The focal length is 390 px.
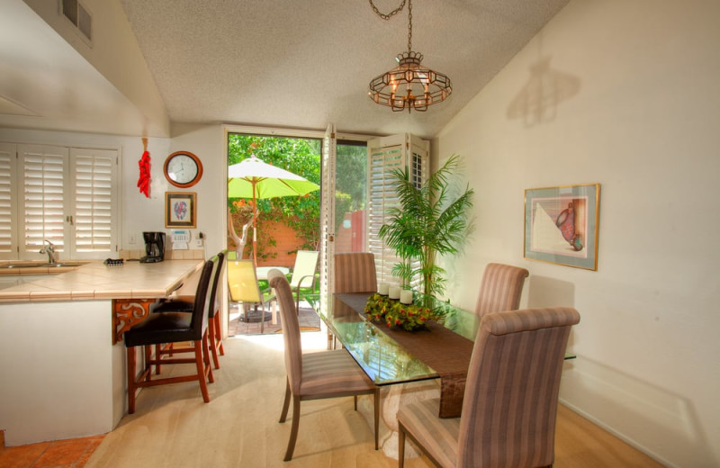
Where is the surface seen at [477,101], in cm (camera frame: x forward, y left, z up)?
(372, -111, 126)

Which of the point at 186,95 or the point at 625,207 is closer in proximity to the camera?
the point at 625,207

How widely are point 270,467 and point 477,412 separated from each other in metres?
1.27

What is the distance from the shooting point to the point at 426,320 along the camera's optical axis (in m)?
2.18

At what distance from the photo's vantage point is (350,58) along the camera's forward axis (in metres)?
3.14

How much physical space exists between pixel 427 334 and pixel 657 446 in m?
1.40

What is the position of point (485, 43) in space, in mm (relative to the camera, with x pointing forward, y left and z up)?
(3070, -981, 1487)

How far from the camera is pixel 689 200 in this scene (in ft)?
6.53

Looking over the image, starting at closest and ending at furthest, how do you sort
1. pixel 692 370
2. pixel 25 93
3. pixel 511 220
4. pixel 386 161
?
pixel 692 370 < pixel 25 93 < pixel 511 220 < pixel 386 161

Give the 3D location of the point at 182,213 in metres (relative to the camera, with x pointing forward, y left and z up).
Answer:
(3.98, 1.80, 0.20)

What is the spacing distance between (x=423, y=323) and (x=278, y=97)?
251 cm

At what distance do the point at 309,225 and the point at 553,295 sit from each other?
4.76 m

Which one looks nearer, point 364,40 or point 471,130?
point 364,40

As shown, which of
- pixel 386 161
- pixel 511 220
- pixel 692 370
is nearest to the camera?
pixel 692 370

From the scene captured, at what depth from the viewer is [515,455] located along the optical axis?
1421 mm

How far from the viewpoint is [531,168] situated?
3.06 metres

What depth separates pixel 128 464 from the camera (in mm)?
2051

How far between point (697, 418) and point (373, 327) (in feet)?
5.52

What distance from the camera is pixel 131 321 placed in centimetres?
237

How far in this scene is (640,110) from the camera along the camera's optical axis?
2.24m

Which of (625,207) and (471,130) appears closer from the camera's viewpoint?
(625,207)

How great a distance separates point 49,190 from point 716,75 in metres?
4.96

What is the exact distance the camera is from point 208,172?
4.02m
